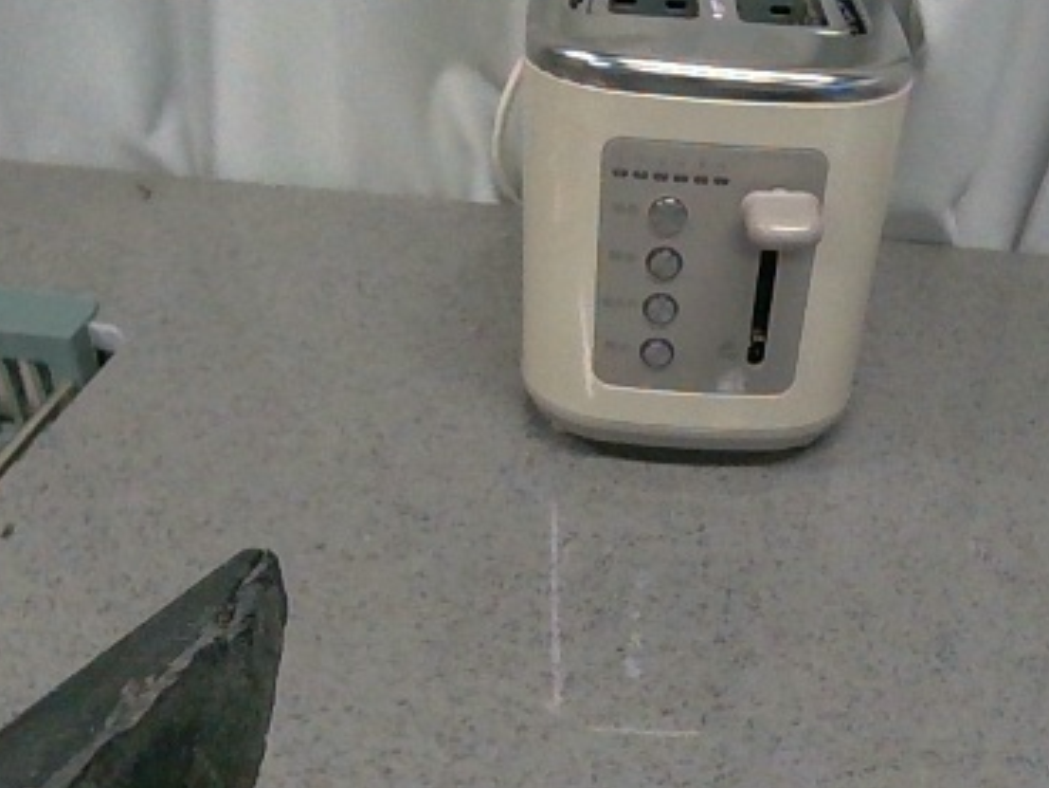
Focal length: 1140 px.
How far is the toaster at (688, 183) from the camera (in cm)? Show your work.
Actual size: about 14.3 cm
Opposite edges: (522, 174), (885, 195)
Size in the image = sqrt((885 - 522)^2 + (195 - 174)^2) = 364 px
Distance = focal length * actual size / size in the image = 1140 * 14.3 / 364 = 44.8 cm
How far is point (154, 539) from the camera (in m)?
0.454
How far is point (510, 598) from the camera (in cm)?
43.5
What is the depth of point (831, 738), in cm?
38.8
